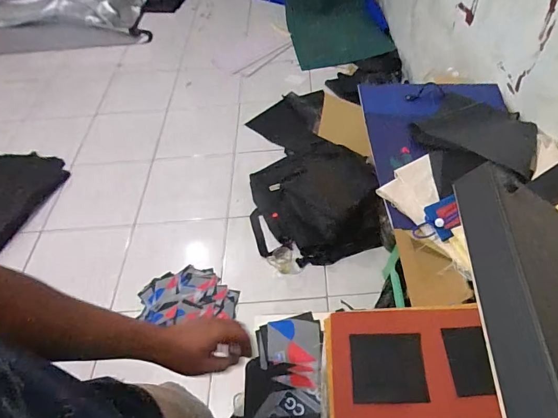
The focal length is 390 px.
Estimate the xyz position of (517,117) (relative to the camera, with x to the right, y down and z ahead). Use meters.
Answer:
(0.661, -0.253, 1.016)

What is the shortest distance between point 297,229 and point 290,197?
0.525ft

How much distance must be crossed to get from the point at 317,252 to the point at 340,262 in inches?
3.79

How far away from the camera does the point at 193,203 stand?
6.756 feet

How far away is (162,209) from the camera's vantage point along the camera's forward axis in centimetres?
209.1

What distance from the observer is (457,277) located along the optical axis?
738 mm

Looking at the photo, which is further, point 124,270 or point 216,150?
point 216,150

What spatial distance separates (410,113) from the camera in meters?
1.088

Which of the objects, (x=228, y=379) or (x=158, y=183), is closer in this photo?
(x=228, y=379)

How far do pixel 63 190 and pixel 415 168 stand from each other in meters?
1.664

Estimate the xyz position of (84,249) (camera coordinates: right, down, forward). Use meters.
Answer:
(-0.820, 0.174, 1.734)

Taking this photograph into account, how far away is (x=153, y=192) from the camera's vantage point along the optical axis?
2.082 meters

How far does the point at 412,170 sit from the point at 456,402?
0.550 meters

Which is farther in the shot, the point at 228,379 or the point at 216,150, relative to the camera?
the point at 216,150

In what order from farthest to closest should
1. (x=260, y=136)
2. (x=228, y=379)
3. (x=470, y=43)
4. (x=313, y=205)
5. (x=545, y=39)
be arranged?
(x=260, y=136) → (x=313, y=205) → (x=470, y=43) → (x=228, y=379) → (x=545, y=39)

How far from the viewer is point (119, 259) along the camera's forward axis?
1.751 metres

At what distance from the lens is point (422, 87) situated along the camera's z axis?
106.7 centimetres

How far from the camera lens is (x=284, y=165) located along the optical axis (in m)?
1.764

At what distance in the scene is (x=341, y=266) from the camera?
146.3 centimetres

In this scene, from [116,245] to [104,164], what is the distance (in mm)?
566

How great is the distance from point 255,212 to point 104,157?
0.962 metres

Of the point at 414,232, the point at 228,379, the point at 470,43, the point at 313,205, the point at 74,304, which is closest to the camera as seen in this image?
the point at 74,304

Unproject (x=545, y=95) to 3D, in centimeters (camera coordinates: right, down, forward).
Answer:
(65.9, -28.1, 90.2)
